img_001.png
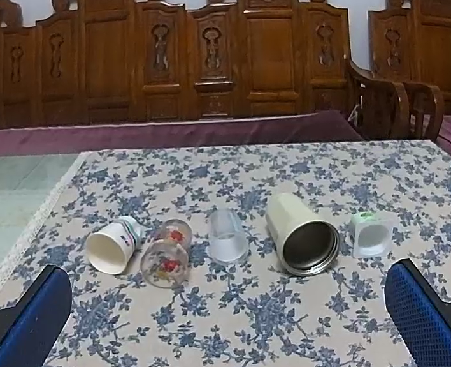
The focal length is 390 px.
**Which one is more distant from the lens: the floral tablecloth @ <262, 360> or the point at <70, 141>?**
point at <70, 141>

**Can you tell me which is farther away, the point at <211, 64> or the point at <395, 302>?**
point at <211, 64>

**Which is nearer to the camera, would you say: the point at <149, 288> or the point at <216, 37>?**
point at <149, 288>

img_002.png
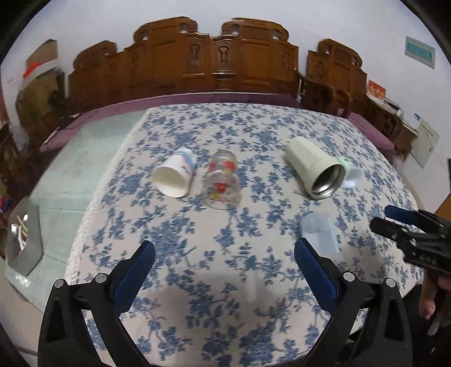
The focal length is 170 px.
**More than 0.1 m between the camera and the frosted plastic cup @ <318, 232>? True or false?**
true

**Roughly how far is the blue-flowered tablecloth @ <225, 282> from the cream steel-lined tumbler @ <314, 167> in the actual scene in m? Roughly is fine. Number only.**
0.24

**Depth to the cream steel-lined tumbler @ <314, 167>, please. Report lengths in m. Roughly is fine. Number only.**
0.29

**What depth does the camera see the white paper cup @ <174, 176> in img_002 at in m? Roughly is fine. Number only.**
0.29

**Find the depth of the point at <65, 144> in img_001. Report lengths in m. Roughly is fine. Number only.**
1.40

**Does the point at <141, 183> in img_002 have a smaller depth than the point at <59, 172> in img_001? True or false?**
true

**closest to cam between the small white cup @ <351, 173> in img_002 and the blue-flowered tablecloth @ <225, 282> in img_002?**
blue-flowered tablecloth

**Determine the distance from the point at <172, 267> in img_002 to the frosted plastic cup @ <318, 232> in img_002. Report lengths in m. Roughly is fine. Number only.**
0.25

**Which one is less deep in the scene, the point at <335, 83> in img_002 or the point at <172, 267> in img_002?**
point at <172, 267> in img_002

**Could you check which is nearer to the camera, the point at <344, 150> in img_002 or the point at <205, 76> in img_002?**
point at <344, 150> in img_002

